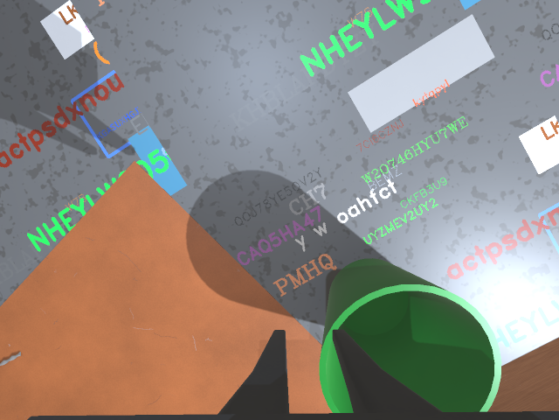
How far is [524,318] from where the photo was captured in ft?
0.80

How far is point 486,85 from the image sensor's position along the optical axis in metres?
0.23

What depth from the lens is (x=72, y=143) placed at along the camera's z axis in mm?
242

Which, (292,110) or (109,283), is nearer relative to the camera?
(292,110)

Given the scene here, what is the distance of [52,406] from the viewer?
0.27 m

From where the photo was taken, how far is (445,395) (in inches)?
7.06

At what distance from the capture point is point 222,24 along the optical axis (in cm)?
22.8

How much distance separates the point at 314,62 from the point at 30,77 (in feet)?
0.62

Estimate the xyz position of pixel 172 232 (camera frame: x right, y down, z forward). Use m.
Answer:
(-0.074, 0.015, 0.247)

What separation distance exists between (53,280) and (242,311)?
138 mm

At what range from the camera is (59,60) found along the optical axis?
0.24 m

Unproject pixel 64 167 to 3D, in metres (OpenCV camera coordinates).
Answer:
(-0.149, -0.029, 0.245)

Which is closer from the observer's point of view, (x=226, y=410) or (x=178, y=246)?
(x=226, y=410)

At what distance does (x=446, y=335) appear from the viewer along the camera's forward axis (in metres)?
0.20

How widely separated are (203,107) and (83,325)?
0.18 metres

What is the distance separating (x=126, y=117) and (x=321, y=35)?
0.14 m

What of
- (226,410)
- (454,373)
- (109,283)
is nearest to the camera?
(226,410)
